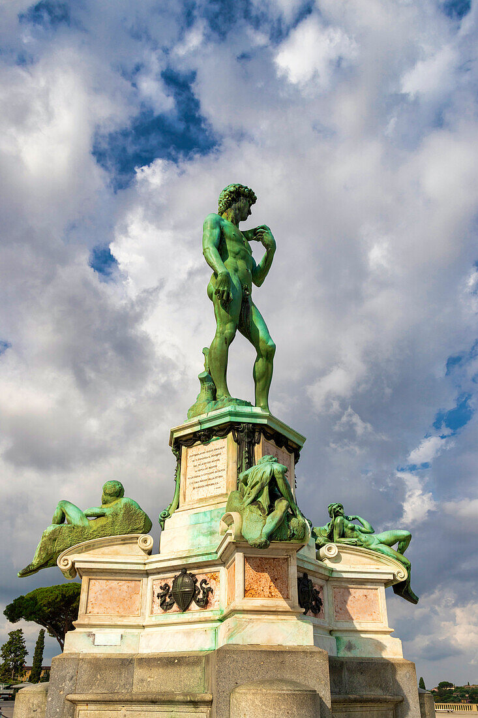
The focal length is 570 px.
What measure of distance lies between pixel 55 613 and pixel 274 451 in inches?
1460

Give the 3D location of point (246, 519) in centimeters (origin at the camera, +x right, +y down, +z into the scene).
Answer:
(11, 225, 802)

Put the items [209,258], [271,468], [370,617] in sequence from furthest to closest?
[209,258] > [370,617] > [271,468]

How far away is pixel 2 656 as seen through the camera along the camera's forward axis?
5719 centimetres

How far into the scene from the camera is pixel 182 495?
11219 millimetres

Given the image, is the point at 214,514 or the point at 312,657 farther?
the point at 214,514

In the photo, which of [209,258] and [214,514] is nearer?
[214,514]

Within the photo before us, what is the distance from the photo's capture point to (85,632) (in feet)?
30.7

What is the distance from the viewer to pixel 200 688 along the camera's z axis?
8.09 metres

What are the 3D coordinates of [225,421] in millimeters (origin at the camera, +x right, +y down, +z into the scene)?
(-252, 1214, 11055)

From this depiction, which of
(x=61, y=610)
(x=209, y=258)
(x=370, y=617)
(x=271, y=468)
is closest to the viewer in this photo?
(x=271, y=468)

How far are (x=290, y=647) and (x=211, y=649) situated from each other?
191 centimetres

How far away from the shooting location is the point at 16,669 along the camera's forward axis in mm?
57000

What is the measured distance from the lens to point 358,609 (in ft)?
33.1

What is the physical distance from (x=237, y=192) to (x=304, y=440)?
623cm

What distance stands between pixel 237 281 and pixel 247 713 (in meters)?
8.69

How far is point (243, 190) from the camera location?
1407cm

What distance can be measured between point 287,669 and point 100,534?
496 cm

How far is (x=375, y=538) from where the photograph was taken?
11.5 meters

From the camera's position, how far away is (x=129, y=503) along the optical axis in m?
11.1

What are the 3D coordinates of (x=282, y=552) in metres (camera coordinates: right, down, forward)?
(0.61, 2.71, 8.05)

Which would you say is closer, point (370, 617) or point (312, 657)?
point (312, 657)

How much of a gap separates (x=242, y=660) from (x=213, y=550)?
98.9 inches
